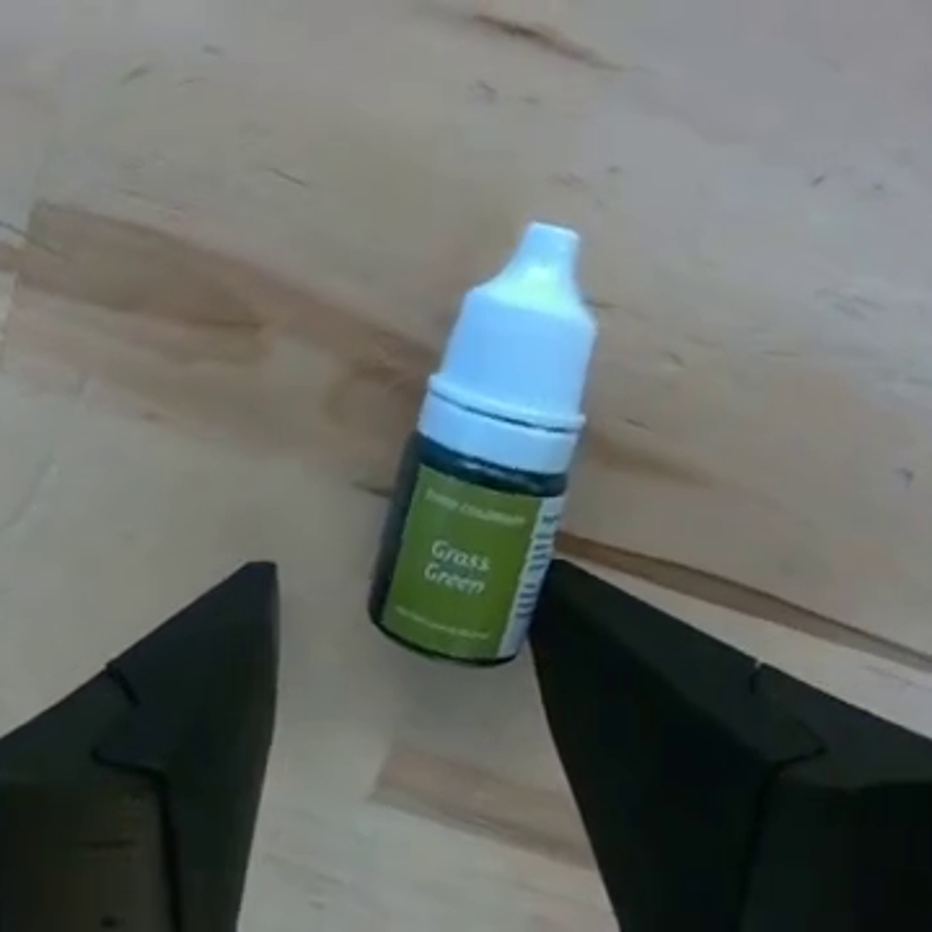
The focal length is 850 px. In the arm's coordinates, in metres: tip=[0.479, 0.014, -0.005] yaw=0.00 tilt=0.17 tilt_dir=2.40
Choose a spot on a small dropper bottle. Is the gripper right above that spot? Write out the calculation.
Small dropper bottle: pixel (477, 506)
Going straight down, the gripper lands at: (426, 604)
Error right in the picture ≈ 0.006 m
Error up in the picture ≈ 0.019 m
Picture right, in the arm's axes = (cos(yaw), sin(yaw)) = (cos(0.00), sin(0.00)) = (1.000, 0.000)
Picture up, in the arm's axes = (-sin(yaw), cos(yaw)) = (0.000, 1.000)
Move = error right × picture right + error up × picture up = 0.006 × (1.000, 0.000) + 0.019 × (0.000, 1.000) = (0.006, 0.019) m
Target = tip + move = (0.479, 0.014) + (0.006, 0.019) = (0.485, 0.033) m
Distance to move = √(0.006² + 0.019²) = 0.01992 m
Lined up (within 0.02 m)? 0.01992 < 0.02, so yes
